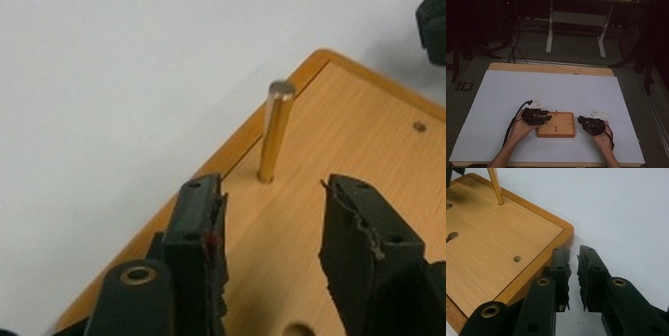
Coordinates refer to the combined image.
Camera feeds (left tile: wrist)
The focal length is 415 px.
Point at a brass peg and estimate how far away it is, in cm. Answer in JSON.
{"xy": [275, 130], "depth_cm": 13.9}
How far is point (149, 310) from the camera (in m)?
0.062
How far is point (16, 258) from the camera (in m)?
0.147
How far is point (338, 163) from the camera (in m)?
0.162
